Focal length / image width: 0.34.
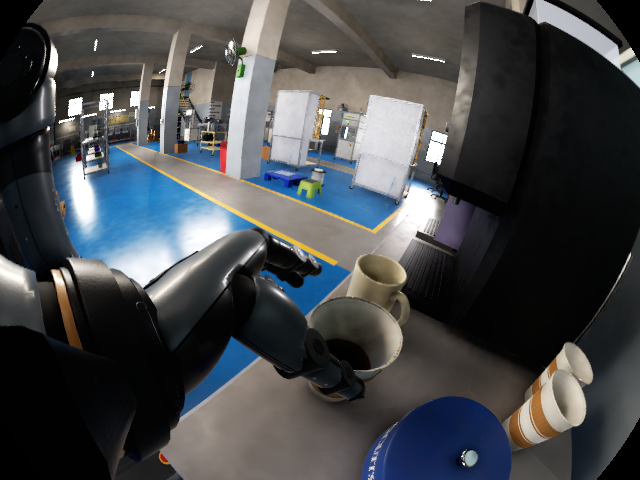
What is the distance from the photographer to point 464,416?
5.57 inches

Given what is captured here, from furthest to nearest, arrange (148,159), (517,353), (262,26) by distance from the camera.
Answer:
1. (148,159)
2. (262,26)
3. (517,353)

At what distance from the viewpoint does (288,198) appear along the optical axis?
3.130 meters

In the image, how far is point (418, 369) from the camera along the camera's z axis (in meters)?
0.263

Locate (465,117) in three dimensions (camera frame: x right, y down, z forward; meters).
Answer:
(0.200, -0.168, 0.224)

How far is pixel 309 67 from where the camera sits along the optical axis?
896.2 cm

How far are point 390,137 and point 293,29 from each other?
5914mm

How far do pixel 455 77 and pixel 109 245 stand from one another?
10.645m

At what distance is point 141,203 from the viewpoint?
88.03 inches

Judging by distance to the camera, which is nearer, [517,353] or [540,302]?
[540,302]

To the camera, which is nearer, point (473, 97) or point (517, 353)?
point (473, 97)

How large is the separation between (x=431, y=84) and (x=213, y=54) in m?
10.338

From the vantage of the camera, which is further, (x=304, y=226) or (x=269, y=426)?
(x=304, y=226)

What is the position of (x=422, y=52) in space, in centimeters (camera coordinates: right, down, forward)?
(339.9, -621.7, 487.1)

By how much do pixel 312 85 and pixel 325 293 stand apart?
12.032 meters

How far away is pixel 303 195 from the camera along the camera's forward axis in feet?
11.055

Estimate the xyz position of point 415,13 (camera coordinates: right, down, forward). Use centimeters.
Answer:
(225.4, -534.5, 285.0)

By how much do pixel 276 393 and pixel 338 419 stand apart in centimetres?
7.9

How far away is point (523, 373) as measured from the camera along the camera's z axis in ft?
0.764

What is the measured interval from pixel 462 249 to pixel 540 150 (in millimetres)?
348

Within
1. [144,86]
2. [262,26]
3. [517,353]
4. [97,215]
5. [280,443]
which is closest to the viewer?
[280,443]

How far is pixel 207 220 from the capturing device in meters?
2.141

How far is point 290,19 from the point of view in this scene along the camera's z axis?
14.031 feet
